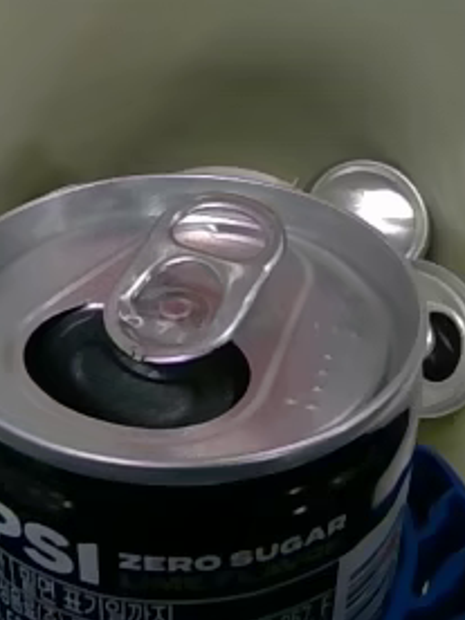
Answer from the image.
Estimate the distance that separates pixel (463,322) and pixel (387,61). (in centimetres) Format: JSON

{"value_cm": 9.4}

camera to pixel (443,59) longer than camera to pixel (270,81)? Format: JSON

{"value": false}

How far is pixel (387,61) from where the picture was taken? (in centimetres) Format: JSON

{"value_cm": 30.8}

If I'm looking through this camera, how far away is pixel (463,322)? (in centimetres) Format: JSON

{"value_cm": 30.5}

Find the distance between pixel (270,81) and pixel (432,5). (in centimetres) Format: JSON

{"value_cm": 9.0}

